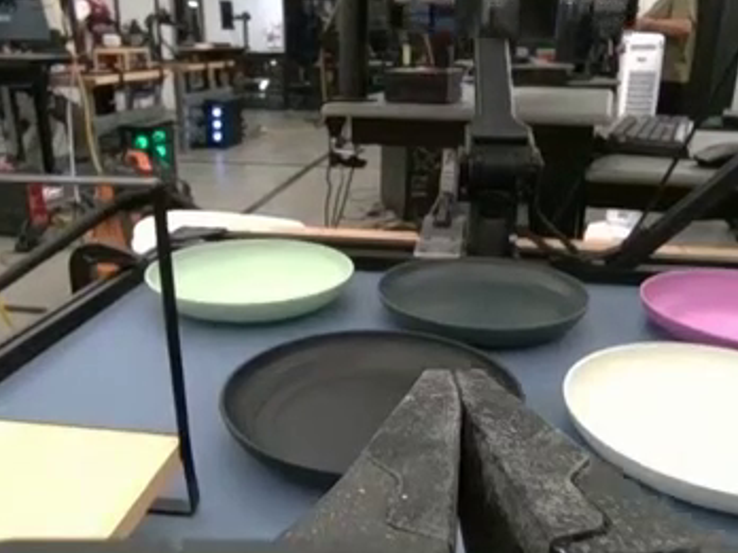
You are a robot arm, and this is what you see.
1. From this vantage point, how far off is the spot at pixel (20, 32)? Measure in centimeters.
418.4 centimeters.
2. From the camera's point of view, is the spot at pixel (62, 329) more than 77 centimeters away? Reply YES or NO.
NO.
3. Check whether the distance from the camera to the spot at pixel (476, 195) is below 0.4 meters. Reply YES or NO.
NO.
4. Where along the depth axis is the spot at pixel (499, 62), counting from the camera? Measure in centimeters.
77.2 centimeters.
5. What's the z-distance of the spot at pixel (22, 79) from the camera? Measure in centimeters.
418.2 centimeters.
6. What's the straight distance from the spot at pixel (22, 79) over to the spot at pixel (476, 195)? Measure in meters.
4.219 meters.
